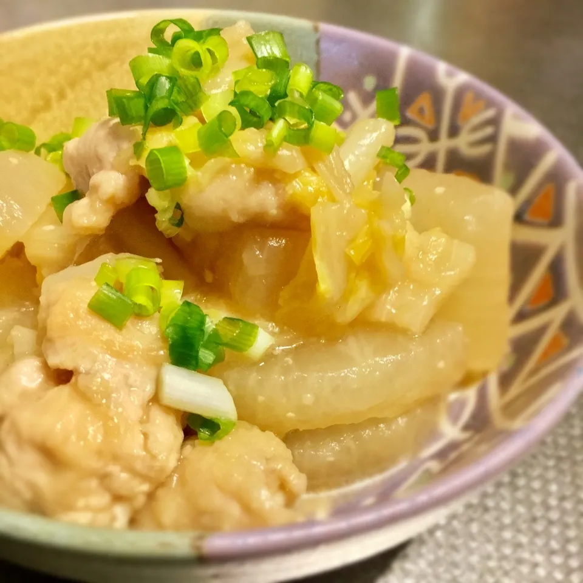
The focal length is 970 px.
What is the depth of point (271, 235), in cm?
20.6
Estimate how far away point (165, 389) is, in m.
0.19
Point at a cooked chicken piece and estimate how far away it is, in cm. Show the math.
Pixel: (227, 486)
Endpoints: (136, 515), (295, 466)
Size in the image = sqrt((295 - 136)^2 + (515 - 466)^2) = 166 px
Real size ≈ 3.2 cm
Depth = focal length * real size / size in the image = 970 * 3.2 / 166 = 18.7 cm
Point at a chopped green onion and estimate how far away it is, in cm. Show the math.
Pixel: (195, 393)
Endpoints: (158, 378), (236, 410)
Size in the image = sqrt((236 - 158)^2 + (410 - 378)^2) = 84 px
Real size ≈ 1.7 cm
Depth = focal length * real size / size in the image = 970 * 1.7 / 84 = 19.6 cm
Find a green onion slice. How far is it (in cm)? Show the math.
Pixel: (186, 335)
Endpoints: (183, 367), (189, 302)
Size in the image = sqrt((189 - 183)^2 + (367 - 302)^2) = 65 px
Real size ≈ 1.3 cm
Depth = focal length * real size / size in the image = 970 * 1.3 / 65 = 19.4 cm
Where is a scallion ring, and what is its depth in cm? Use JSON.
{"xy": [166, 167], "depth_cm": 19.7}
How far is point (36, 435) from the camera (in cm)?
18.4
